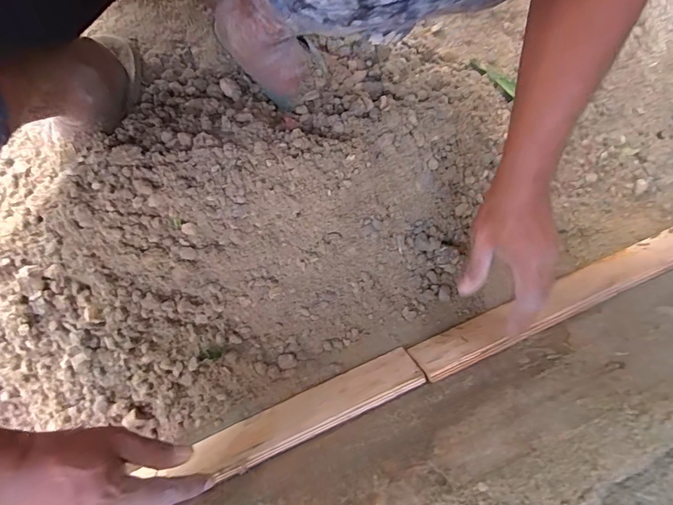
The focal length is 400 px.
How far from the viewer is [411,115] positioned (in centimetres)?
48.5

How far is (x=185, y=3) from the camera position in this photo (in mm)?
577

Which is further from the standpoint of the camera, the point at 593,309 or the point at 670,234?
the point at 670,234

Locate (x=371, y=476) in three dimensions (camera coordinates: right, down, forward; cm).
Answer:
(3.2, 20.4, 36.0)

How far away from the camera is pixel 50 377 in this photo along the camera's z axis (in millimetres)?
484

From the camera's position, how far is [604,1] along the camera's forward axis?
0.286 meters

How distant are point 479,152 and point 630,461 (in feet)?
1.248

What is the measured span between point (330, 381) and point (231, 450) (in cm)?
14.5

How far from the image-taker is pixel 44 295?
0.467 metres

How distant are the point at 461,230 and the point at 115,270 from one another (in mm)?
446

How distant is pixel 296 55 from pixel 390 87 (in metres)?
0.133

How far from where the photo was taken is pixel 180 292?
0.498 m

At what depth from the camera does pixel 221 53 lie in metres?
0.590

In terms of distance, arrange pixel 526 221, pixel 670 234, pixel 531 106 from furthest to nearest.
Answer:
pixel 670 234
pixel 526 221
pixel 531 106

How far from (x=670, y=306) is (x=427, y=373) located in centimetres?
26.9

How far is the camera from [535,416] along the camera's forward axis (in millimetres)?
352

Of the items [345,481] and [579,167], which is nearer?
[345,481]

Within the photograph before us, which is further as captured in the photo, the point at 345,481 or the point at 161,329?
the point at 161,329

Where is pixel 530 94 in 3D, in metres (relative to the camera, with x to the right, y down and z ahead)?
(0.171, -0.139, 0.345)

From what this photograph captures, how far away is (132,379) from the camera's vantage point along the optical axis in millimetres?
502

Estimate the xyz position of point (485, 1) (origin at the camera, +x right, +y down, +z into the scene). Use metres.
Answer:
(0.094, -0.157, 0.247)

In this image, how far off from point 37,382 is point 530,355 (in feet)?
1.921

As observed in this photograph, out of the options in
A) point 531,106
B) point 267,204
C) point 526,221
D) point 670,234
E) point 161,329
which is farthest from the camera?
point 670,234
